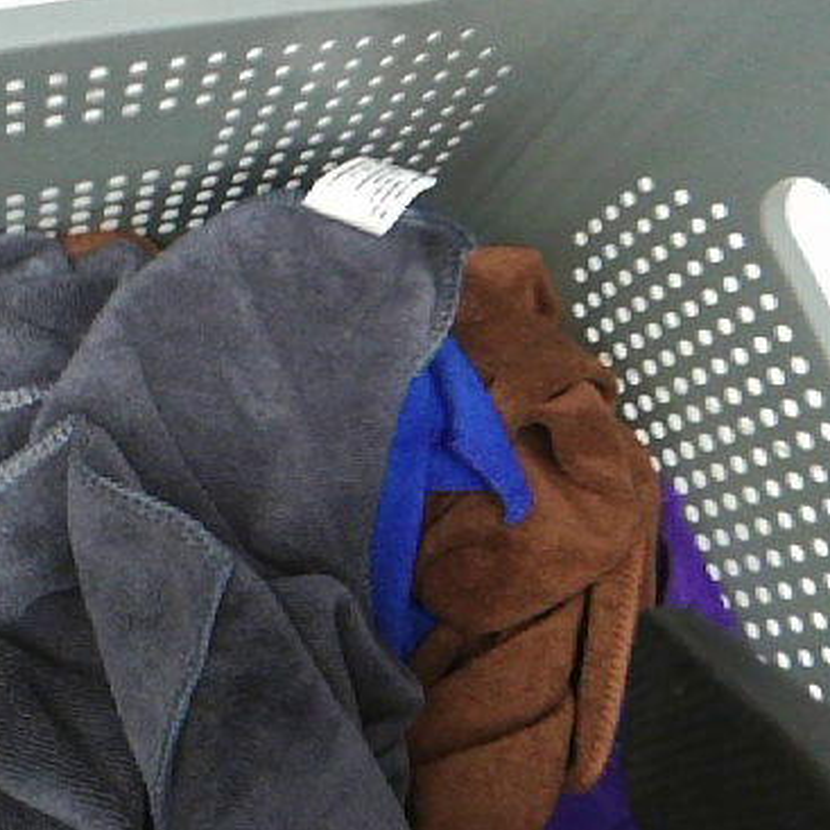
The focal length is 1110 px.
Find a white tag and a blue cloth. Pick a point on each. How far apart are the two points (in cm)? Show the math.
White tag: at (365, 191), depth ≈ 32.9 cm
Blue cloth: at (451, 439), depth ≈ 34.0 cm
Difference in the image plane ≈ 7.9 cm
Depth difference = 34.0 - 32.9 = 1.1 cm
Total distance = sqrt(difference in the image plane^2 + depth difference^2) = sqrt(7.9^2 + 1.1^2) = 8.0 cm
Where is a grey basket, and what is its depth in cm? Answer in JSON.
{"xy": [611, 78], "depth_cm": 33.8}
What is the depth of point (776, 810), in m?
0.089
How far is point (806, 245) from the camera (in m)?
0.322
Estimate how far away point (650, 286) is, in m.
0.371
